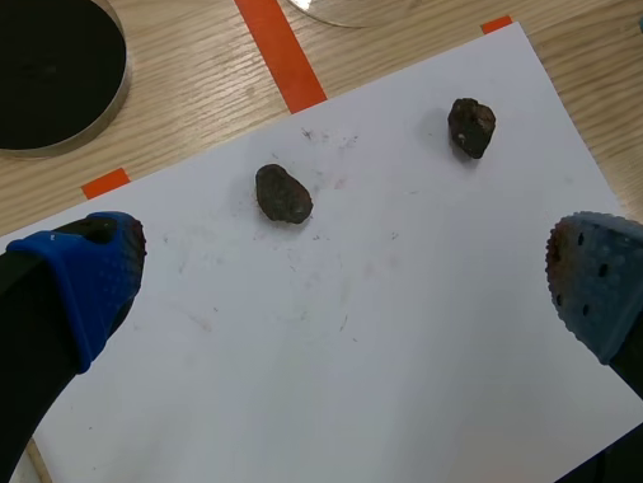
Looking through the camera, the spot at (191, 252) is about 9 inches away.
Looking through the camera, the spot at (374, 140) is about 10 inches away.
Looking through the camera, the spot at (484, 65) is about 10 inches away.
